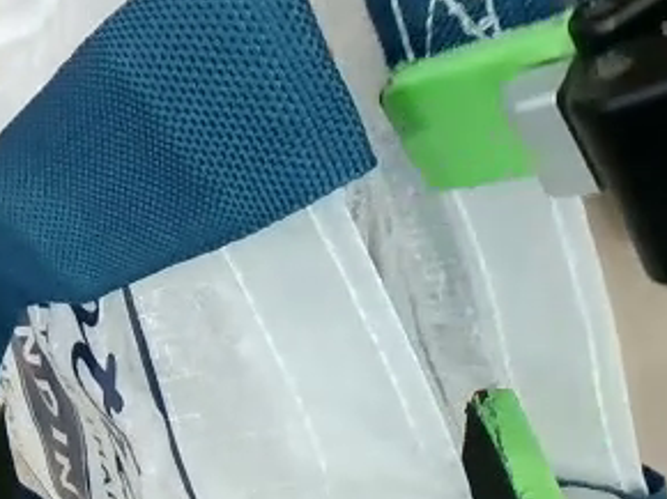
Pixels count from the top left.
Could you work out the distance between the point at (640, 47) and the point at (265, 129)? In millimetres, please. Roughly 55 mm in a straight line.
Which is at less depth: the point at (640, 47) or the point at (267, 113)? The closer one is the point at (640, 47).
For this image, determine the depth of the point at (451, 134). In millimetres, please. Around 128 mm.
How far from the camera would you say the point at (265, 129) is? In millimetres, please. The point at (265, 129) sits about 123 mm away.
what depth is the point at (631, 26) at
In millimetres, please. Maybe 100 mm.
